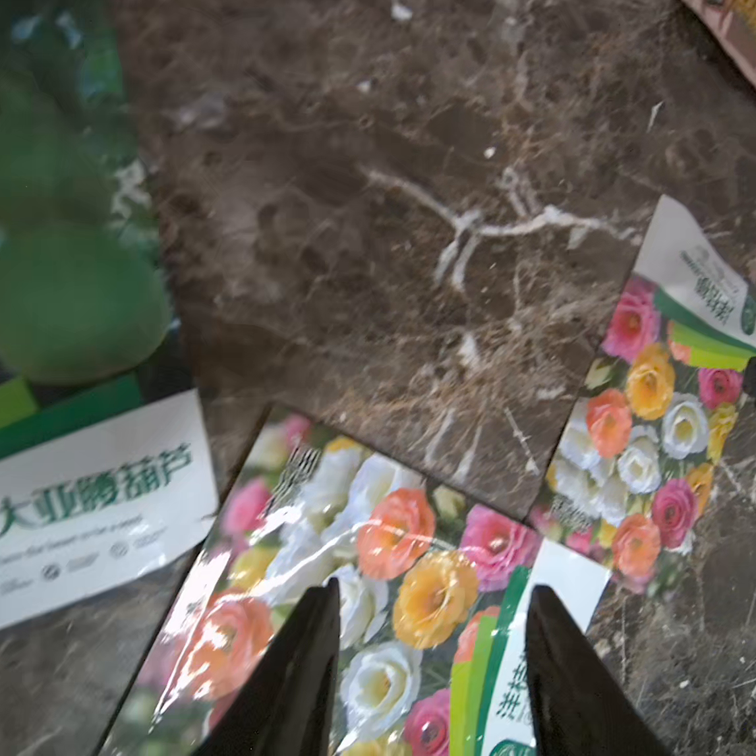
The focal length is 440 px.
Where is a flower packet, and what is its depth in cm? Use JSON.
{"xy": [624, 501], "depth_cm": 22.5}
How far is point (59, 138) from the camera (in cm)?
12.2
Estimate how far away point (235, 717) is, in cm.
6.2
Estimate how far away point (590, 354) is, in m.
0.211
